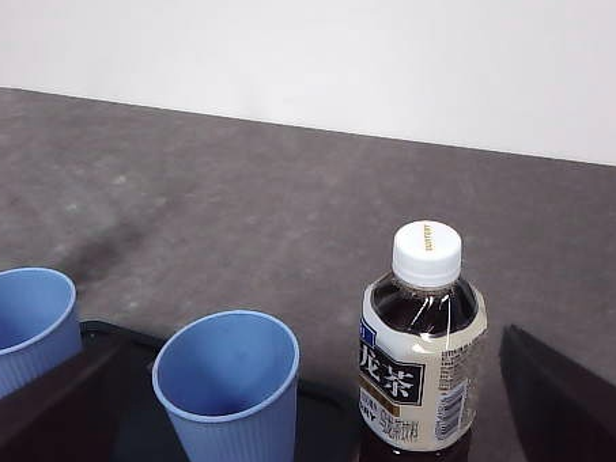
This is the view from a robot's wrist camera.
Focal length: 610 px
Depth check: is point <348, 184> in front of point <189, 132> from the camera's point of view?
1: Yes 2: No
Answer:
1
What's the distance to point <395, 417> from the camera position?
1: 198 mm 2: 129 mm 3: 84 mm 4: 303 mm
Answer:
4
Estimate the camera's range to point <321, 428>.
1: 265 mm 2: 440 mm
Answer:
2
